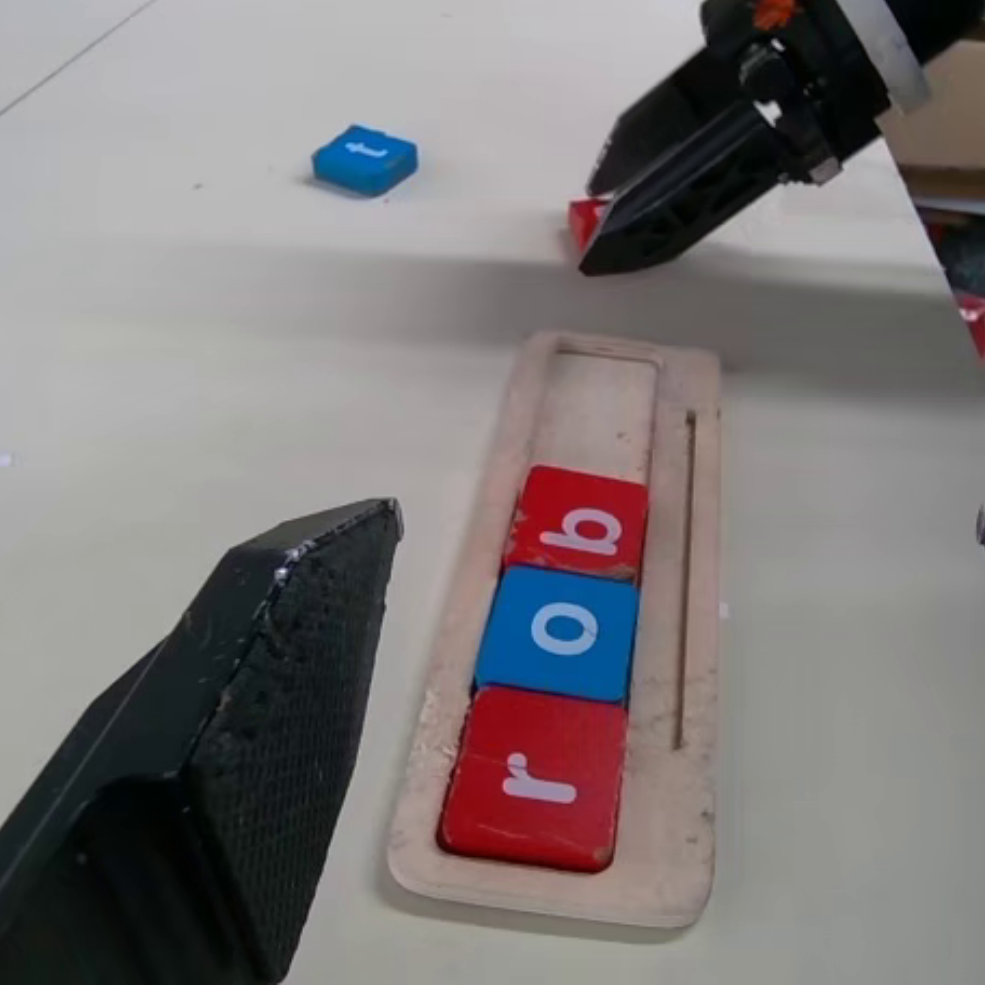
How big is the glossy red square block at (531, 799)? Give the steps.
Actual span ≈ 3.1 cm
Endpoints: (522, 864), (548, 697)
Span in the image = √((548 − 522)² + (864 − 697)²) = 169 px
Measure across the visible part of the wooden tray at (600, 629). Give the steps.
Actual span ≈ 6.1 cm
Endpoints: (446, 608), (716, 645)
Span in the image = √((716 − 446)² + (645 − 608)²) = 273 px
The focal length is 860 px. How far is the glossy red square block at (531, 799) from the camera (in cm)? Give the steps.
Depth = focal length × actual span / span in the image = 860 × 3.1 / 169 = 15.8 cm
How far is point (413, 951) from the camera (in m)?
0.145
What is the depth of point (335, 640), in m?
0.082
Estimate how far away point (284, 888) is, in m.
0.070
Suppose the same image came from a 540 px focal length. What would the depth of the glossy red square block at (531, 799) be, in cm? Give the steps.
Depth = focal length × actual span / span in the image = 540 × 3.1 / 169 = 9.9 cm
